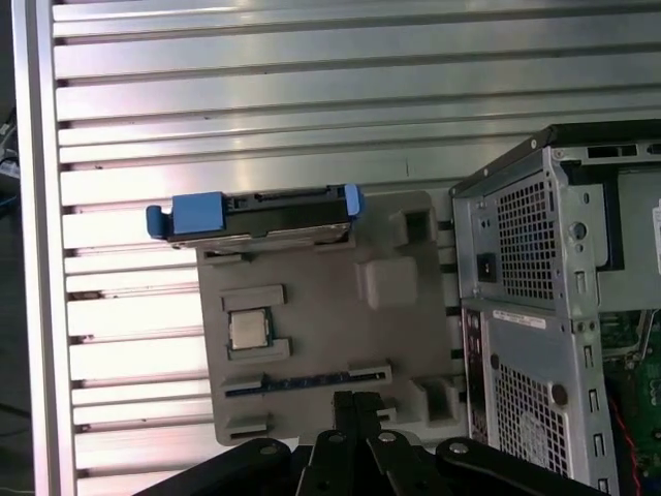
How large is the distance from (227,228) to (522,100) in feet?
1.05

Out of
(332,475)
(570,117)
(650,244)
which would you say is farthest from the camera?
(570,117)

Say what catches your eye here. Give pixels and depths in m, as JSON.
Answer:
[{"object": "grey fixture", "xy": [311, 311], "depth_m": 0.368}]

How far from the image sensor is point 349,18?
38.8 cm

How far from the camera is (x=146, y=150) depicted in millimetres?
380

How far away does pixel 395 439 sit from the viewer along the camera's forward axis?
4.47 inches

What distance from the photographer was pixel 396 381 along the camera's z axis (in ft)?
1.21

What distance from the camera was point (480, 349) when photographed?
0.33m

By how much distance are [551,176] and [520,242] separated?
7.5cm

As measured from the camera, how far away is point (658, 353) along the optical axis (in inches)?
14.31

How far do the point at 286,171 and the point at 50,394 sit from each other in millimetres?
298

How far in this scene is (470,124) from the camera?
1.268 feet

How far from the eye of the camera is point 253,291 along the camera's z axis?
358mm

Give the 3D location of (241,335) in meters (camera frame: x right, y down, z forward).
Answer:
(-0.076, 0.071, 0.356)

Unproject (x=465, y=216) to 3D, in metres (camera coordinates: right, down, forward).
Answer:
(0.124, -0.034, 0.371)

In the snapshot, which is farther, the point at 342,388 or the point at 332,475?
the point at 342,388

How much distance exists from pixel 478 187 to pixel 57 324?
1.277 feet
